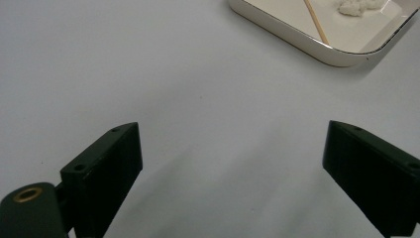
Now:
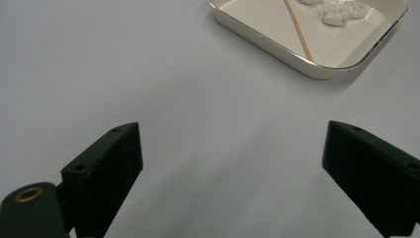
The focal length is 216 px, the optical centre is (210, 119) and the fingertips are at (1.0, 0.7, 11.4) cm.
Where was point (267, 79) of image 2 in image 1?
[284, 65]
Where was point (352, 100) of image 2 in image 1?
[371, 87]
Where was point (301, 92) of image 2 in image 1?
[318, 79]
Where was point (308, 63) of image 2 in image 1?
[326, 48]
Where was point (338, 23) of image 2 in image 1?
[355, 12]
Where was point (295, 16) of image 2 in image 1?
[311, 6]
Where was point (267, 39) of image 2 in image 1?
[285, 23]
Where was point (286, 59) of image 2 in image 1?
[303, 44]
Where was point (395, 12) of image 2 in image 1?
[412, 4]
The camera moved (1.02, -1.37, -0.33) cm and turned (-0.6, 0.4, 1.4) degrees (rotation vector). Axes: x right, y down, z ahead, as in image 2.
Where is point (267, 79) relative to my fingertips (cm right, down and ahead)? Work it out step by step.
Same point in image 1: (284, 65)
Lens distortion: small
Without the rotation = (284, 65) rotated by (0.6, -0.4, -1.4) degrees = (281, 61)
Parallax in y = 61 - 79 = -18 px
Pixels from centre = 61 - 119 = -58 px
Depth = (focal length · move down - pixels from centre · move ahead) / parallax = (216 · (-1.37) - (-58) · (-0.33)) / (-18) = (-295.92 - 19.14) / (-18) = -315.06 / (-18) = 17.5 cm
Right of the camera = (x - centre x) · depth / focal length = (267 - 210) · 17.5 / 216 = 4.6 cm
Down from the camera = (y - centre y) · depth / focal length = (79 - 119) · 17.5 / 216 = -3.2 cm
From the fingertips = (right, down, depth) - fingertips = (4.6, -3.2, 17.5) - (1.0, 0.7, 11.4) = (3.6, -3.9, 6.1) cm
Is that point where the fingertips would close? no
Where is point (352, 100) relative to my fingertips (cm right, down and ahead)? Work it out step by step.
Same point in image 1: (371, 87)
Lens distortion: small
Without the rotation = (371, 87) rotated by (0.6, -0.4, -1.4) degrees = (368, 81)
Parallax in y = 81 - 100 = -19 px
Pixels from centre = 81 - 119 = -38 px
Depth = (focal length · move down - pixels from centre · move ahead) / parallax = (216 · (-1.37) - (-38) · (-0.33)) / (-19) = (-295.92 - 12.54) / (-19) = -308.46 / (-19) = 16.2 cm
Right of the camera ≈ 10.8 cm
Down from the camera ≈ -1.4 cm
From the fingertips = (right, down, depth) - fingertips = (10.8, -1.4, 16.2) - (1.0, 0.7, 11.4) = (9.8, -2.1, 4.8) cm
Is that point where the fingertips would close? no
